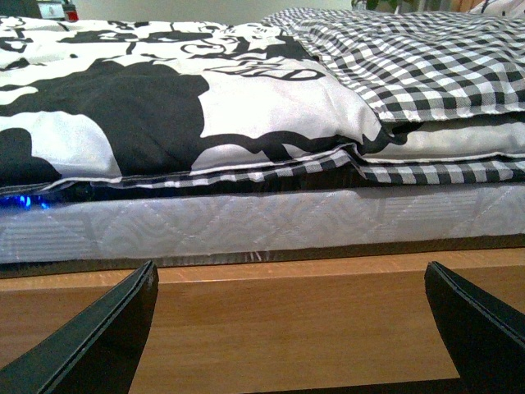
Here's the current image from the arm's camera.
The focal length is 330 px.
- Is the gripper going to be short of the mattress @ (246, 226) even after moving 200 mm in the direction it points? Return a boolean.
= False
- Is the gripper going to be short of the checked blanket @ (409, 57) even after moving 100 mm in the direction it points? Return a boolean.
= True
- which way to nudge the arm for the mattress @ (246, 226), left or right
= left
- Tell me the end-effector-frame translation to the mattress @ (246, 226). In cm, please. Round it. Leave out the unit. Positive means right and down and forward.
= [-2, 8, 14]
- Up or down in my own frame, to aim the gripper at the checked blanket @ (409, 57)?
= up
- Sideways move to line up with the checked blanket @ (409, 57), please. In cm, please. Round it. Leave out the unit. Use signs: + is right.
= 14
